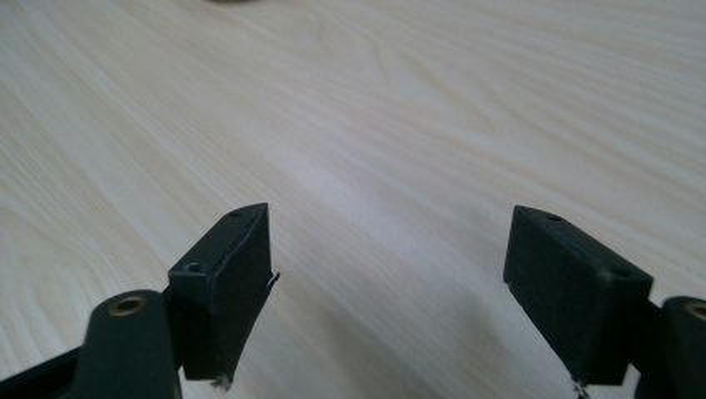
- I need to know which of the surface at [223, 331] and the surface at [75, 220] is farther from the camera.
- the surface at [75, 220]
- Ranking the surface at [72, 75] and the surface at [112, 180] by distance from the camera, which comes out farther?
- the surface at [72, 75]
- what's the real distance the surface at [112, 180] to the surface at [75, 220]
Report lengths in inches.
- 0.9 inches
